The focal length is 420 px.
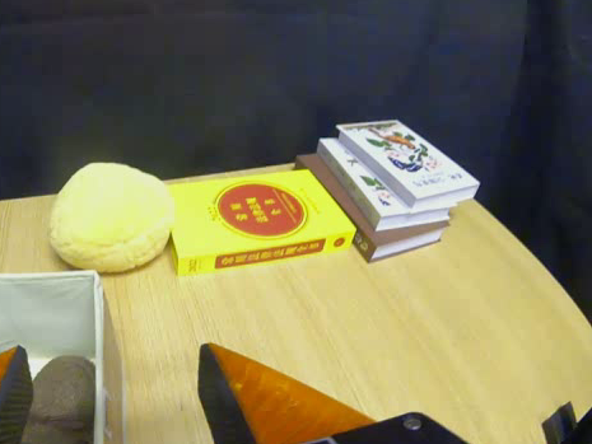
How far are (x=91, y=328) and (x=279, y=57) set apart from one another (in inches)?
23.87

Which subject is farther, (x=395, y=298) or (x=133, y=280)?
(x=395, y=298)

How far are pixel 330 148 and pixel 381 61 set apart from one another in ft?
0.87

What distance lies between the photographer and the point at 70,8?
19.20 inches

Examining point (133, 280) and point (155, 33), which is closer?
point (133, 280)

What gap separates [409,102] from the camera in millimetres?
921

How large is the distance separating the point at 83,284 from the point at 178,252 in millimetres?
212

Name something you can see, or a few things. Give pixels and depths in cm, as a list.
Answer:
- round yellow cushion (111, 216): 43.8 cm
- open fabric storage box (78, 307): 31.4 cm
- yellow book (256, 220): 58.8 cm
- wooden table (371, 345): 49.4 cm

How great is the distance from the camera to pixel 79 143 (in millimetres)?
649

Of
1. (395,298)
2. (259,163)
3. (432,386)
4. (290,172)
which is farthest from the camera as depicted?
(259,163)

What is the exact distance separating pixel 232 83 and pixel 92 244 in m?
0.43

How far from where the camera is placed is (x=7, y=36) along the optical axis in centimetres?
47.0

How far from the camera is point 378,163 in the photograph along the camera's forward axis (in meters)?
0.68

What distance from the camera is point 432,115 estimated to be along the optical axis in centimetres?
97.2

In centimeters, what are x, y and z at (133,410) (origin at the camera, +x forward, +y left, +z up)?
(35.3, 13.8, -21.7)

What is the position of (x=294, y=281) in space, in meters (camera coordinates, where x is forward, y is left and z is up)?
(0.561, -0.002, -0.090)

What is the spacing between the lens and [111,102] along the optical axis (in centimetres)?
62.5

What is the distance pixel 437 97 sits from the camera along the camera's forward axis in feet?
3.09
